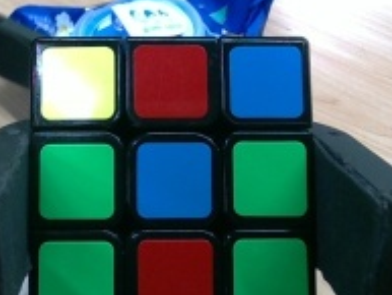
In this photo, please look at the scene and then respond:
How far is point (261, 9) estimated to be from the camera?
13.12 inches

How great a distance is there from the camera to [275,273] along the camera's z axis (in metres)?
0.09

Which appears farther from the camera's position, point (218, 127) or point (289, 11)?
point (289, 11)

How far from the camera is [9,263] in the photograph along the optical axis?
6.7cm

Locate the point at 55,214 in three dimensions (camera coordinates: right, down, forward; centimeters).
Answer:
(-2.6, 1.3, 8.1)

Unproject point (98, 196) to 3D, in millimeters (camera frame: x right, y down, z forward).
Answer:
(-19, 9, 83)

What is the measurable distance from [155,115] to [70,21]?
0.25m

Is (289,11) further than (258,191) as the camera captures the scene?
Yes

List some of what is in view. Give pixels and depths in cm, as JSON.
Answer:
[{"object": "cube", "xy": [171, 179], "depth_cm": 8.5}]

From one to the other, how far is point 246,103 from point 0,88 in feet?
0.82

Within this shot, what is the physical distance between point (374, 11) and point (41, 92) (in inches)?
15.84

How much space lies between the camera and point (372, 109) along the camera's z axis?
316 mm

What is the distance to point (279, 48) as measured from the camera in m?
0.09

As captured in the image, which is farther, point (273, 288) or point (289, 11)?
point (289, 11)

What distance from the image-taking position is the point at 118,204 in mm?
83

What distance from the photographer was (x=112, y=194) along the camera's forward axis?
0.08m

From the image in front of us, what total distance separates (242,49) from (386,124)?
24.3cm

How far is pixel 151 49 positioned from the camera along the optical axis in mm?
87
